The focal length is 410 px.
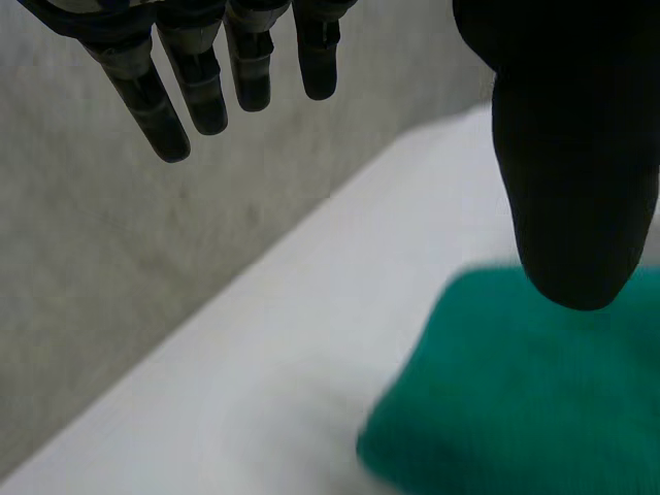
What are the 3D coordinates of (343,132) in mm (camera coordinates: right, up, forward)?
(27, 247, 843)

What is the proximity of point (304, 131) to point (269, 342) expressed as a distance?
0.467m

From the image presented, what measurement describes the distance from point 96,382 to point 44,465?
0.372 ft

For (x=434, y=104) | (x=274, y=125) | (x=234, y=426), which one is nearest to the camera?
(x=234, y=426)

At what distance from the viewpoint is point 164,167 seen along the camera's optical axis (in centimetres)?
63.0

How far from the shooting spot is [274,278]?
0.614 m

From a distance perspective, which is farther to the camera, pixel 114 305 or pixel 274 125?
pixel 274 125

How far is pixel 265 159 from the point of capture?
2.417ft

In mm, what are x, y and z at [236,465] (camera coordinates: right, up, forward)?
(-77, -175, 328)

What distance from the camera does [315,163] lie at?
31.58 inches

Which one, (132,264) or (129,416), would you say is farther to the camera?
(132,264)

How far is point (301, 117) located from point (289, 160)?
9.1 cm

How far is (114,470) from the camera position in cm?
41.0

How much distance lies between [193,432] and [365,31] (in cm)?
83.7

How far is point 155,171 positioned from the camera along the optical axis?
62.2cm

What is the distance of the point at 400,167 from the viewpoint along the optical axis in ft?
2.458

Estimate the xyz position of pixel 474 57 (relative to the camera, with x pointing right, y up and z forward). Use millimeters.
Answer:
(398, 536, 1112)

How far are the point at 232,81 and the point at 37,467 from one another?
2.042ft

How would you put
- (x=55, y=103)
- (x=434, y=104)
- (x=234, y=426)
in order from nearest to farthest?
(x=234, y=426), (x=55, y=103), (x=434, y=104)

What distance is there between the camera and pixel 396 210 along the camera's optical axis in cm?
58.8

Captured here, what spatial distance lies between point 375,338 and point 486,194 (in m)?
0.240

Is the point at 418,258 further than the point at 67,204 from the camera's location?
No

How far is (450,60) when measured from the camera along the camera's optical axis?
1.048m
